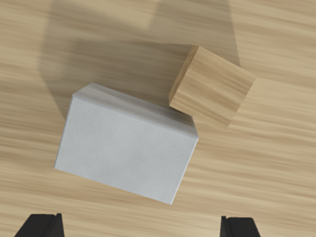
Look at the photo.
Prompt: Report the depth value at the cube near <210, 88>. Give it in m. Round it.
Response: 0.18 meters

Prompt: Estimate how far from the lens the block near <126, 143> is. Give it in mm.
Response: 180 millimeters

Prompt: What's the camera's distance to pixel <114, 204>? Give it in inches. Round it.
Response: 10 inches

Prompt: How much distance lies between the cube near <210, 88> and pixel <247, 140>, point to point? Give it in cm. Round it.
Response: 7 centimeters

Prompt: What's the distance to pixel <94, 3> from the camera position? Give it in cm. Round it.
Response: 21 centimeters

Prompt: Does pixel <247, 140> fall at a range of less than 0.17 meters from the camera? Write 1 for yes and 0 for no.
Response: 0

